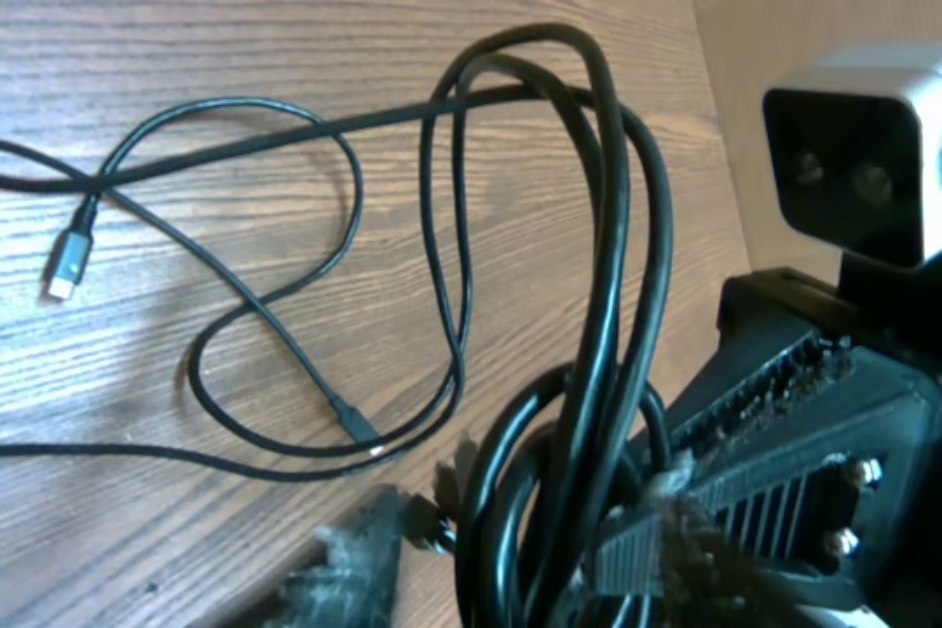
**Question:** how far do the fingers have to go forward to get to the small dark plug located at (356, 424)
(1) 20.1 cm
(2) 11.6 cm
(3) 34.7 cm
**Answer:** (1) 20.1 cm

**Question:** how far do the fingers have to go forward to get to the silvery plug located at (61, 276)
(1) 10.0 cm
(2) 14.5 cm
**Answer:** (2) 14.5 cm

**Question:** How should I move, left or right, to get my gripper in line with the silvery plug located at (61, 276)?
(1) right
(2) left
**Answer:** (2) left

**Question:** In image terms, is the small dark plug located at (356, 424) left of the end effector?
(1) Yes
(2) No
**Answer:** (1) Yes

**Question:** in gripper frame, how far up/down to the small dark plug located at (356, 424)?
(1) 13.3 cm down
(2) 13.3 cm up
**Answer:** (1) 13.3 cm down

